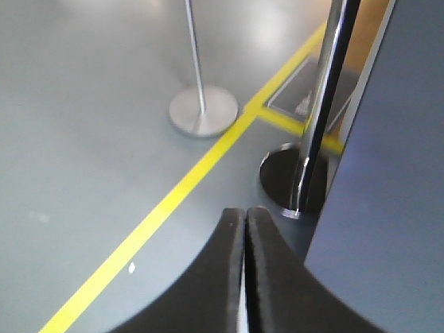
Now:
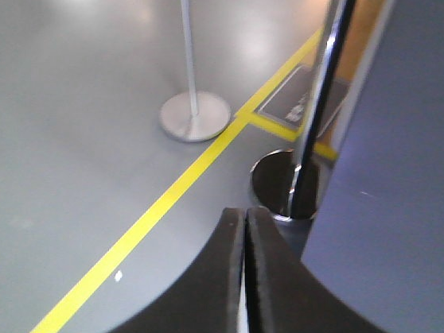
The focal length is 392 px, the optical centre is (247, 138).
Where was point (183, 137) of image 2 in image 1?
[192, 132]
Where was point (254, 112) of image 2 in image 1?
[262, 106]
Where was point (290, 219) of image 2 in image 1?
[298, 213]
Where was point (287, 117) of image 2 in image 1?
[296, 110]
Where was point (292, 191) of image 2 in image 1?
[300, 185]
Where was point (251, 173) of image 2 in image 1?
[259, 168]
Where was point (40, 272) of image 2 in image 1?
[57, 266]
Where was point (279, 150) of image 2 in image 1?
[288, 144]
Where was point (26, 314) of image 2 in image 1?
[44, 307]
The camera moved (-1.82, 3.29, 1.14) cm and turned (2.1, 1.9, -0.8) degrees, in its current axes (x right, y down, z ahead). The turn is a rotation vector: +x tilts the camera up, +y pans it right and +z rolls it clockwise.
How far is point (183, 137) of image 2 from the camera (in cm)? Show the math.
Match in image 1: (192, 132)
Lens distortion: small
With the camera's turn undone = (192, 132) rotated by (-2.1, -1.9, 0.8) degrees = (179, 146)
Parallax in y = 146 - 137 = 9 px, too small to triangulate
Estimated depth ≈ 145.6 cm
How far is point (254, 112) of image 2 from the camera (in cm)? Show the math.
Match in image 1: (262, 106)
Lens distortion: small
With the camera's turn undone = (262, 106) rotated by (-2.1, -1.9, 0.8) degrees = (249, 121)
Parallax in y = 121 - 112 = 9 px, too small to triangulate
Estimated depth ≈ 162.5 cm
